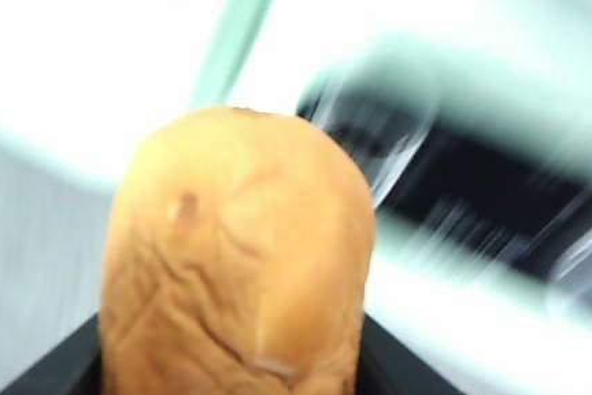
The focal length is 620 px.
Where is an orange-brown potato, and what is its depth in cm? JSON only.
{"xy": [243, 229], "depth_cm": 9.3}
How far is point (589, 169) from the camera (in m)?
0.186
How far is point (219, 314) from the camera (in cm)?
9.1
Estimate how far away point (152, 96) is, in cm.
19.2
